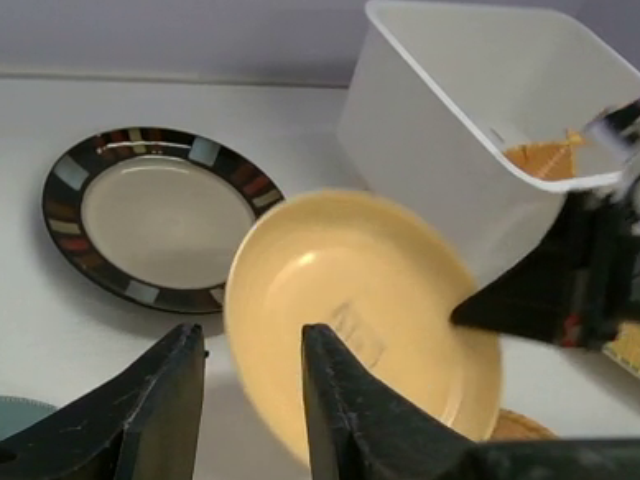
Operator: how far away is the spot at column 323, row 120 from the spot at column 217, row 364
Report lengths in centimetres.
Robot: It comes to 37.4 centimetres.
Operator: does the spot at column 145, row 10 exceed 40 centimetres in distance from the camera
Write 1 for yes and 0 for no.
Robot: 1
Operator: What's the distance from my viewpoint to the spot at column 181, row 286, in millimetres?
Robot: 517 millimetres, roughly.
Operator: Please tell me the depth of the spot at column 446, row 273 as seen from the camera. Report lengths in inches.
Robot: The camera is 18.2 inches from the spot at column 446, row 273.
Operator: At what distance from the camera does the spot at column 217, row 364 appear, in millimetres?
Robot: Its depth is about 493 millimetres.
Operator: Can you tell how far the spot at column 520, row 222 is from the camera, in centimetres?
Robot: Roughly 56.3 centimetres from the viewpoint.
